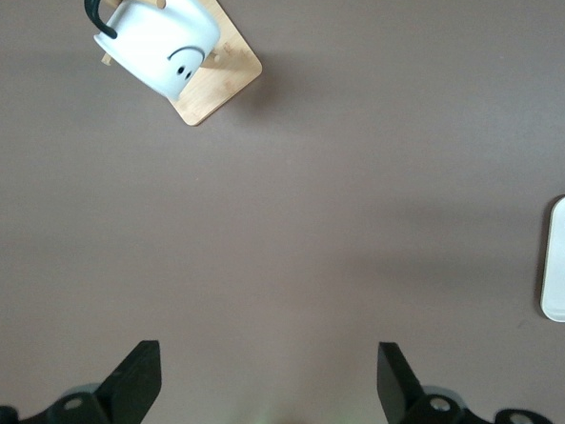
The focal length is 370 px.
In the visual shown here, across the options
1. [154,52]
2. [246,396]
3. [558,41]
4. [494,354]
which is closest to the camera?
[154,52]

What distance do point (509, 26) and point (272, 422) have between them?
807 millimetres

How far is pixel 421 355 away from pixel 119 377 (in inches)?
25.76

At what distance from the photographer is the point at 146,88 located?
0.644 metres

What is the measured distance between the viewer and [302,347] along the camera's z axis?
2.232 ft

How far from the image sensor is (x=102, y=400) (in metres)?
0.113

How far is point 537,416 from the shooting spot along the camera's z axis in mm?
93

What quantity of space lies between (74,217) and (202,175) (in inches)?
10.21

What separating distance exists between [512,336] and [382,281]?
25.2 cm

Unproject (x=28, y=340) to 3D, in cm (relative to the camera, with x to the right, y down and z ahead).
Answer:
(-51.0, 25.8, 74.2)

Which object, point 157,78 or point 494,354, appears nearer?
point 157,78

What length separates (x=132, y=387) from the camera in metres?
0.124

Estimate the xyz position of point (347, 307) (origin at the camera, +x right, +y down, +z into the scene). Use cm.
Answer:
(11.7, 17.2, 65.9)

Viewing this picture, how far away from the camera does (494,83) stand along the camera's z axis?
580mm

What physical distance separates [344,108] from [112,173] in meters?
0.424

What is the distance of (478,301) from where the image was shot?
0.632m

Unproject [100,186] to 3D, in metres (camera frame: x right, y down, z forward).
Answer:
(-0.330, -0.047, 0.678)

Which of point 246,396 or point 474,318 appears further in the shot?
point 246,396

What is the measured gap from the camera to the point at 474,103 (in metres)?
0.587

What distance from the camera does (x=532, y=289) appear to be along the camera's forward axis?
24.35 inches

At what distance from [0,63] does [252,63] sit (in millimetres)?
449

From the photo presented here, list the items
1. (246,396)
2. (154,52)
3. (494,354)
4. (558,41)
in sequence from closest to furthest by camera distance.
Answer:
(154,52) → (558,41) → (494,354) → (246,396)
